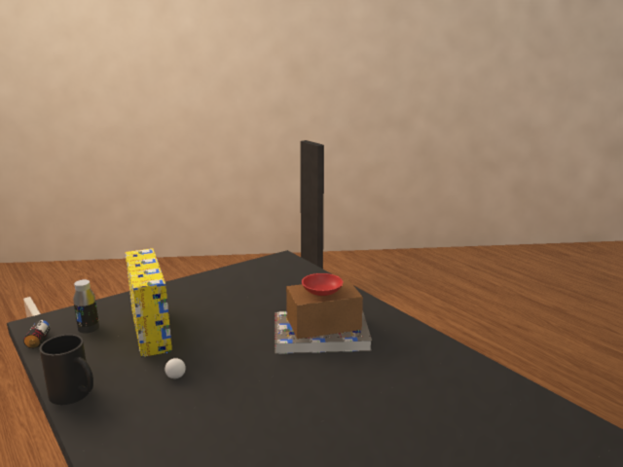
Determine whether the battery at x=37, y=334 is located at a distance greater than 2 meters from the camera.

No

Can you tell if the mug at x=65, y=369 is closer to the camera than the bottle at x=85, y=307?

Yes

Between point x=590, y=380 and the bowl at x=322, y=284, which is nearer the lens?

The bowl at x=322, y=284

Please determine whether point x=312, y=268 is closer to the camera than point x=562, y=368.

Yes

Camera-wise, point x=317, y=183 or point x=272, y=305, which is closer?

Point x=272, y=305

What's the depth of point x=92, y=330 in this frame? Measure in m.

~1.23 meters

